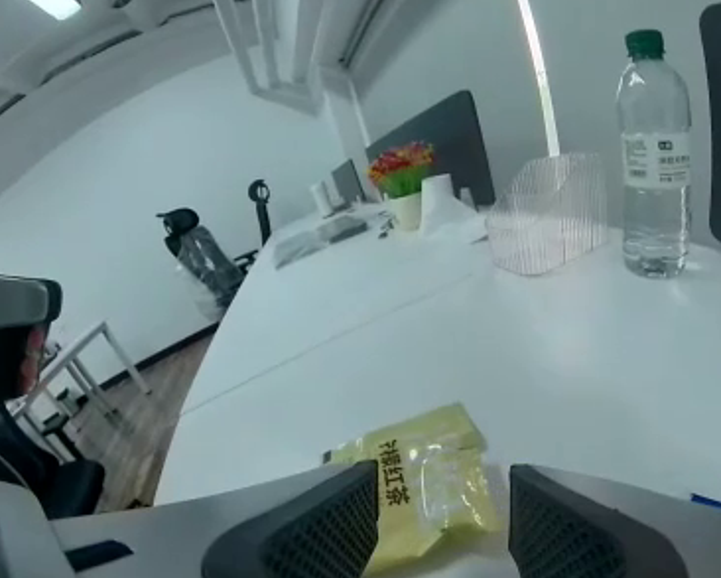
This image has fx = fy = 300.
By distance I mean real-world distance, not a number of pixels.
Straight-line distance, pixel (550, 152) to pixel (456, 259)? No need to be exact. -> Close to 0.57 metres.
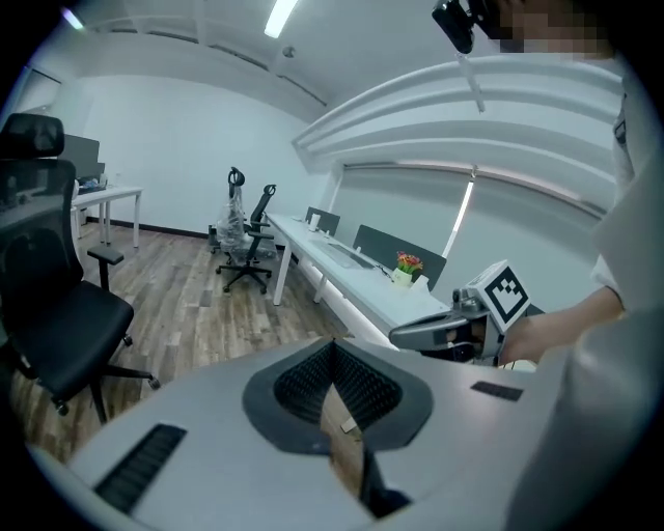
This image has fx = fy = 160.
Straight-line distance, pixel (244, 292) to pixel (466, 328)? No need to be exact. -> Close to 1.72 metres.
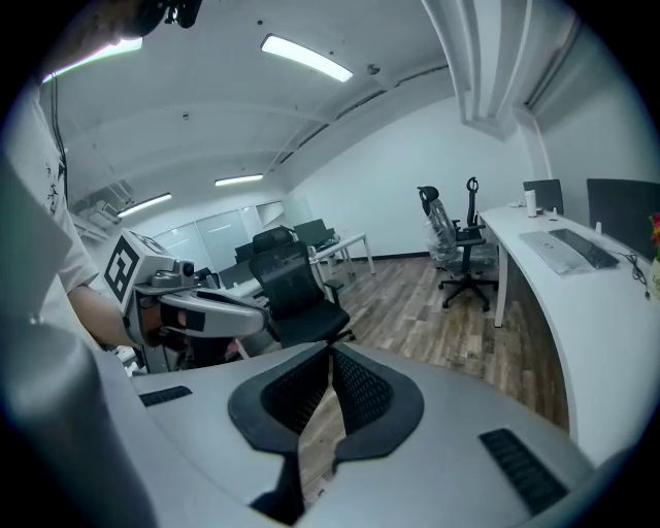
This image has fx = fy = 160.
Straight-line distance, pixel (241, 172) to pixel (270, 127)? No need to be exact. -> Close to 1.64 metres.
